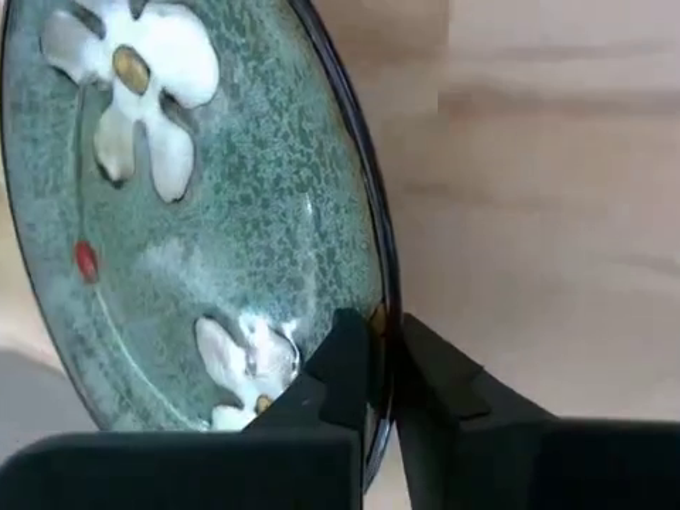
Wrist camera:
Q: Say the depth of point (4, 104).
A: 0.173m from the camera.
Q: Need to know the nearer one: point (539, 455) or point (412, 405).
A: Point (539, 455) is in front.
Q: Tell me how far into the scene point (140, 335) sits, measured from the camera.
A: Around 0.179m.
